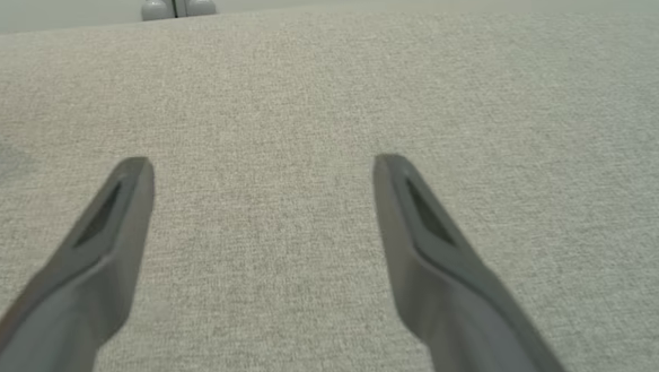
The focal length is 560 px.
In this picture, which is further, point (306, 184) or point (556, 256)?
point (306, 184)

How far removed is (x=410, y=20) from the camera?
1.357ft

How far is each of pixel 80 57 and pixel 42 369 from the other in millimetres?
349

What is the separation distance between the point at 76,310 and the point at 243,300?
0.15 meters

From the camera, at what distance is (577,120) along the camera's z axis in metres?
0.31

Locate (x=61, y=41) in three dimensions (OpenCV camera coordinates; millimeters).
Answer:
(-202, -109, 391)

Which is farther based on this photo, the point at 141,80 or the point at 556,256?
the point at 141,80

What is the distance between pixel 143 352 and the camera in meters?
0.20

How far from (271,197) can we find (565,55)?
0.22 metres

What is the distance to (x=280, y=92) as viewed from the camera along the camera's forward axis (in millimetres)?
324

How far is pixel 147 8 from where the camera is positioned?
0.75 metres

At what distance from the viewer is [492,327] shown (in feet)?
0.26

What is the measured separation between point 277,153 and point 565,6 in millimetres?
283

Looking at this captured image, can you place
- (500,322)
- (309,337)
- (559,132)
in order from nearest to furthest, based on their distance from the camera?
(500,322) < (309,337) < (559,132)

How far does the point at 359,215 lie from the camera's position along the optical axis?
9.94 inches

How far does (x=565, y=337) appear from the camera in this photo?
21.6 centimetres

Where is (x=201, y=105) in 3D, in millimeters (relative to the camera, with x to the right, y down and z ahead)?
(-73, -45, 311)

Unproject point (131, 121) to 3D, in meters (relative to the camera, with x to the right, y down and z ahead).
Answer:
(-0.110, -0.035, 0.299)

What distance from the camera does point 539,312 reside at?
0.22m

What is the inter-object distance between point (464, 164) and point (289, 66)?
0.13m

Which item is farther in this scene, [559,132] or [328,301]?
[559,132]

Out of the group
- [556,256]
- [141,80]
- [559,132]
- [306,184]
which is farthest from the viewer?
[141,80]
